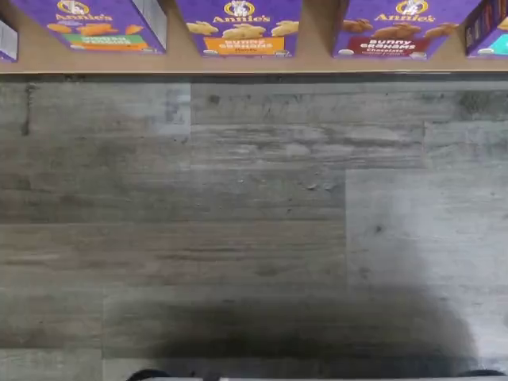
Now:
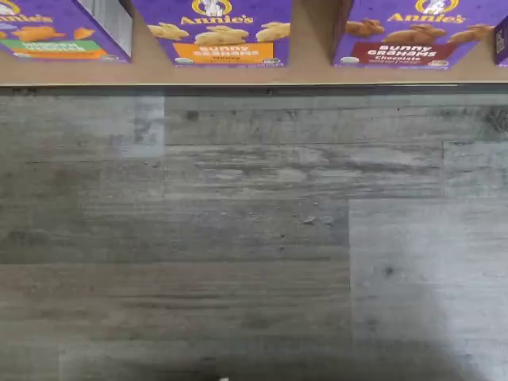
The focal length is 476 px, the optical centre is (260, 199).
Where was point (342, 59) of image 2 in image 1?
[340, 51]
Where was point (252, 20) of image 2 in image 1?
[269, 19]
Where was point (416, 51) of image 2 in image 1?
[399, 44]
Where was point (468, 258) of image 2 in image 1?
[444, 218]
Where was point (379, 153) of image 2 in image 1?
[371, 131]
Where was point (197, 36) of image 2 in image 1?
[224, 32]
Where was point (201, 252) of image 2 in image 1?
[221, 213]
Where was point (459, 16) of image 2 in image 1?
[430, 16]
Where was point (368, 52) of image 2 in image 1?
[361, 45]
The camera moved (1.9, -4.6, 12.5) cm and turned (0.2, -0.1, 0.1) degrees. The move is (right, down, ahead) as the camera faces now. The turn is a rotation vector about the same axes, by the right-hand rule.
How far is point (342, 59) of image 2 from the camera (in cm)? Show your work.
In image 1: (340, 51)
Lens distortion: small
Without the rotation = (340, 51) rotated by (-0.2, 0.1, -0.1) degrees = (341, 53)
Shift in y = 53 - 59 = -6 px, too small to triangulate
Estimated depth ≈ 54.8 cm
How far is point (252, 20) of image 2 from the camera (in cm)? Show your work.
In image 1: (269, 19)
Lens distortion: small
Without the rotation = (269, 19) rotated by (-0.2, 0.1, -0.1) degrees = (270, 21)
Shift in x = 270 - 252 = 18 px
Pixels from centre = 270 - 260 = 10 px
Depth = (focal length · move right - pixels from centre · move ahead) / shift = (476 · 1.9 - 10 · 12.5) / 18 = (904.4 - 125) / 18 = 779.4 / 18 = 43.3 cm
